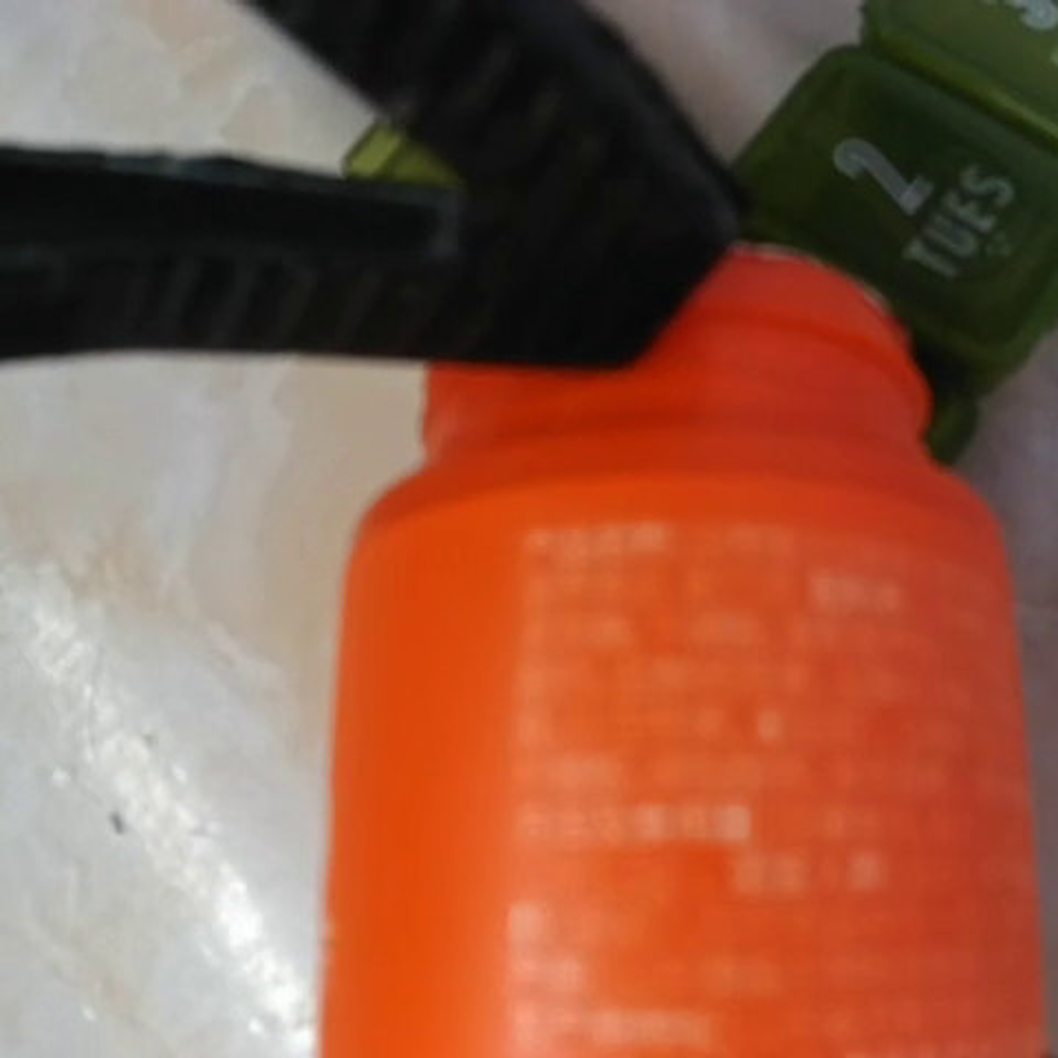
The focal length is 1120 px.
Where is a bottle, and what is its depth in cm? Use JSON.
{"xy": [682, 765], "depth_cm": 5.8}
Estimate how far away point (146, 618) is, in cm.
14.8
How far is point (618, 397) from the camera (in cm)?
7.2
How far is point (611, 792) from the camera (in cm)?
5.8
